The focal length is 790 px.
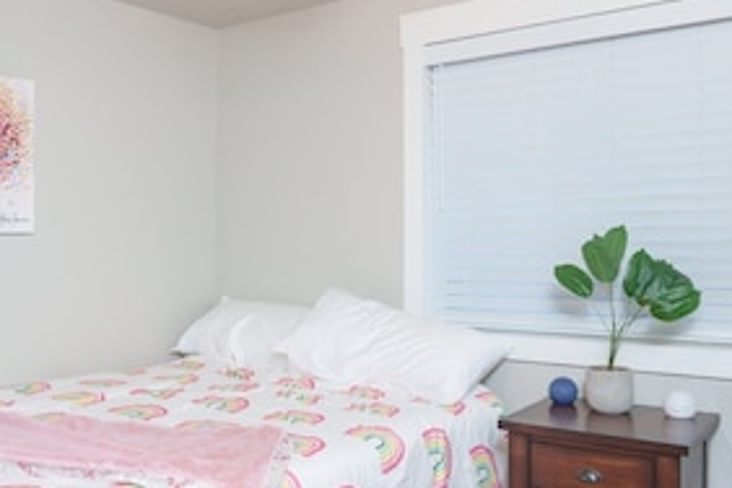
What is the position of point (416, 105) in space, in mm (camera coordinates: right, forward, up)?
(198, 3387, 577)

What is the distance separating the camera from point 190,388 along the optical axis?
2.93m

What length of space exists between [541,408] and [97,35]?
7.97 ft

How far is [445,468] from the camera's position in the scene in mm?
2549

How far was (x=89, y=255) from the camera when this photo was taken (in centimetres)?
336

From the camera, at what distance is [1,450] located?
73.9 inches

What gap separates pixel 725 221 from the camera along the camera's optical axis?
111 inches

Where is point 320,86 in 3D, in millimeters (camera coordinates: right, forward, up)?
(-225, 3676, 718)

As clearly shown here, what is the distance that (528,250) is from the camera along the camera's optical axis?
10.5 feet

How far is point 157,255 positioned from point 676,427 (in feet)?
7.68

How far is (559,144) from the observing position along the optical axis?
10.3 feet

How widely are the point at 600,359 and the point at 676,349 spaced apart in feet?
0.83

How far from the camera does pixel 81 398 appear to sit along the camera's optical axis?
8.69ft

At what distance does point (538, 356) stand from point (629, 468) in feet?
2.39

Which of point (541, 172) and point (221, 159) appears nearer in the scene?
point (541, 172)

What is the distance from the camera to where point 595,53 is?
3.07 meters

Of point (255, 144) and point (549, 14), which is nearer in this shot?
point (549, 14)

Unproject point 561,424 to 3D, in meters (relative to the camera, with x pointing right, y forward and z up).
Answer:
(0.61, 2.56, -0.58)

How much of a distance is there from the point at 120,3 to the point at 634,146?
2.27m

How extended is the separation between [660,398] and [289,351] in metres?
1.39

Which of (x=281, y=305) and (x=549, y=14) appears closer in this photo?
(x=549, y=14)
